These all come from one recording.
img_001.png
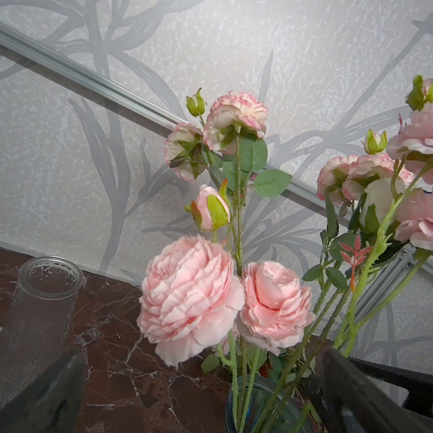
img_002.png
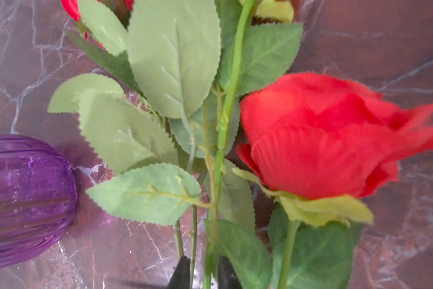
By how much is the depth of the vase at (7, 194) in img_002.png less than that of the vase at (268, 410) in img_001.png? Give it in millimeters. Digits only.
142
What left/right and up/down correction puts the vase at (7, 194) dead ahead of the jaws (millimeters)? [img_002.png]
left: 137 and up: 10
